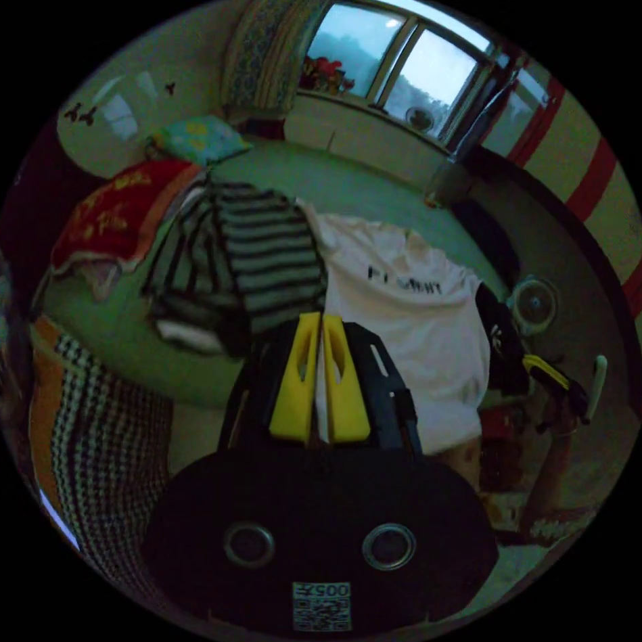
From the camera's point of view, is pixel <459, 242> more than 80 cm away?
yes
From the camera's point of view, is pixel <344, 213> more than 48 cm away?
yes
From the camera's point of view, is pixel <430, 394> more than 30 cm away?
yes
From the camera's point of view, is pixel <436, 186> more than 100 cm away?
yes
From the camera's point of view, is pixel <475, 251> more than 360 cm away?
no
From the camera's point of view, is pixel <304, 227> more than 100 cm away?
no
